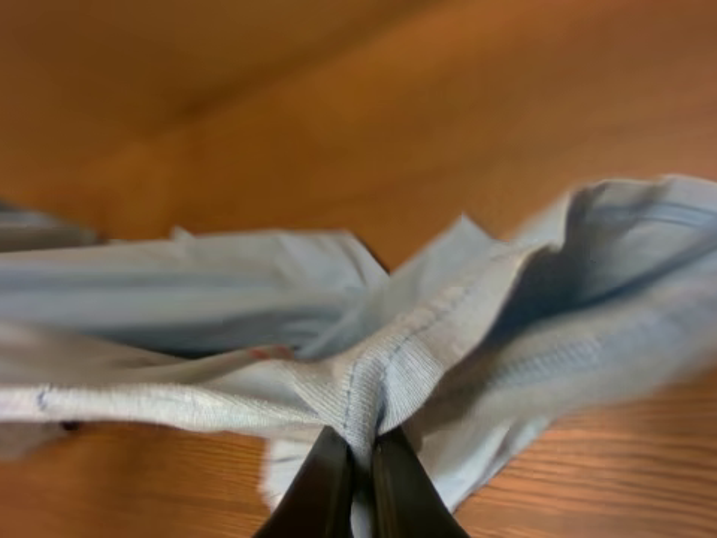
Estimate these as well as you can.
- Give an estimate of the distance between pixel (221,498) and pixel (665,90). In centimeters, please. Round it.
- 53 centimeters
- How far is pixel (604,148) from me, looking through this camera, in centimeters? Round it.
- 35 centimeters
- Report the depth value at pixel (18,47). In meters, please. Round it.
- 0.48 meters
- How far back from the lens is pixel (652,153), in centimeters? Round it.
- 34 centimeters
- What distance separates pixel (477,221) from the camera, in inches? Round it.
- 16 inches
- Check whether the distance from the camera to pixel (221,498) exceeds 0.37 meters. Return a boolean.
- true
